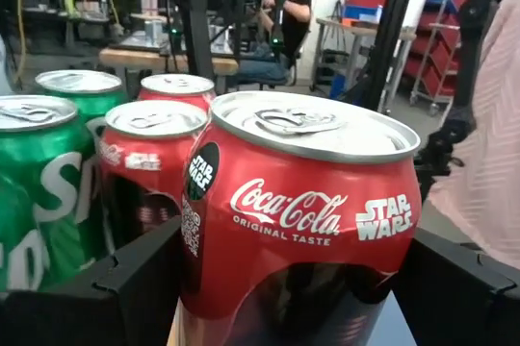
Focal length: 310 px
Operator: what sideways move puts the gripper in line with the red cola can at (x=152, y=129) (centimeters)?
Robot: 6 cm left.
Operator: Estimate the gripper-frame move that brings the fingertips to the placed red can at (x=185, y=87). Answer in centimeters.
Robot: 6 cm left / 4 cm up / 14 cm forward.
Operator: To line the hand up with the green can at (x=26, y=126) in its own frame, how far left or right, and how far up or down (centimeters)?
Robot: 12 cm left / 3 cm up.
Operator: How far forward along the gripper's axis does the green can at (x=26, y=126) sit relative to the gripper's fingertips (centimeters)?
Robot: 5 cm.
